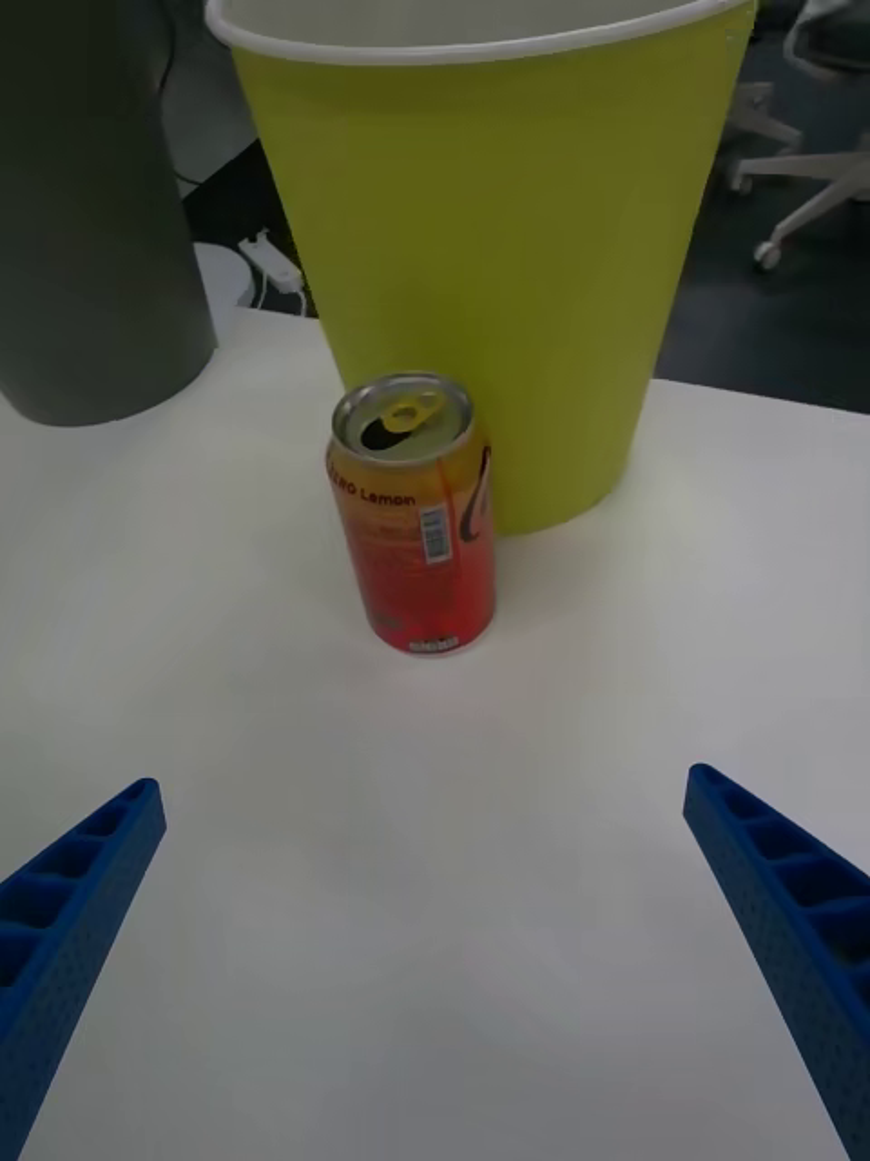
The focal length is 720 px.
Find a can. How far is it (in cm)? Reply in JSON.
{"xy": [412, 517], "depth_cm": 26.2}
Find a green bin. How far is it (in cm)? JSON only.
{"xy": [490, 238], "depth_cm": 24.8}
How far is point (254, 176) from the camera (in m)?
2.496
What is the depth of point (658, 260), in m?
0.275
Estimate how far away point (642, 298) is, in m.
0.286
